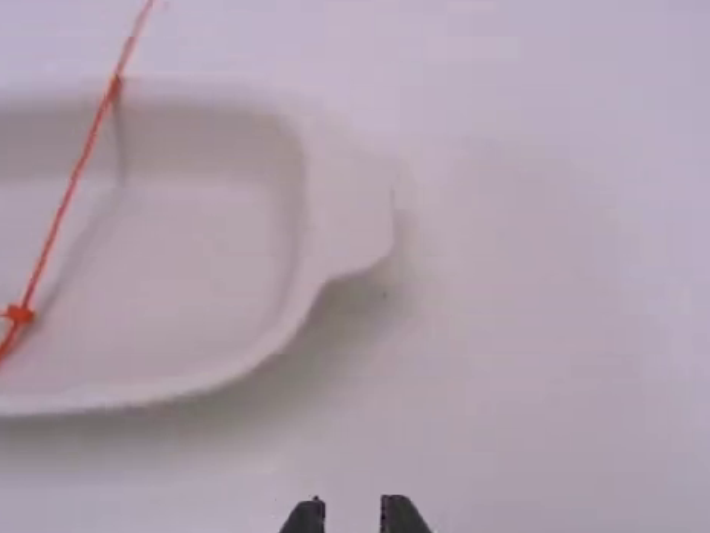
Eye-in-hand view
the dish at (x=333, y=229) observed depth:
19 cm
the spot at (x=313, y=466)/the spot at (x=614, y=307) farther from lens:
The spot at (x=614, y=307)
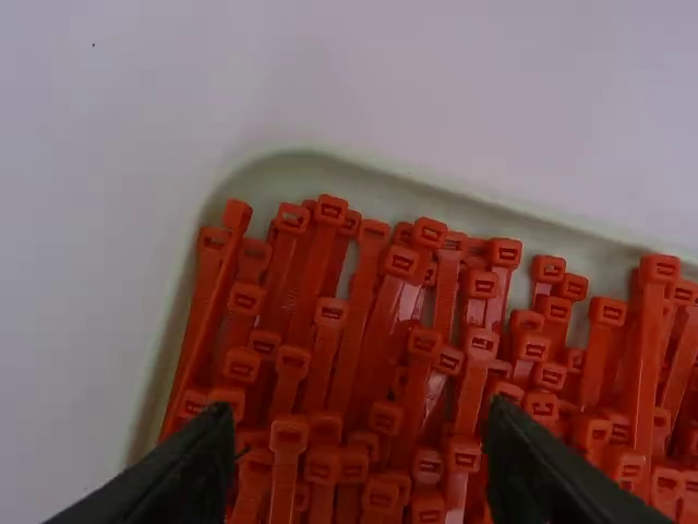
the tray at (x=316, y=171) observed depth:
13 cm
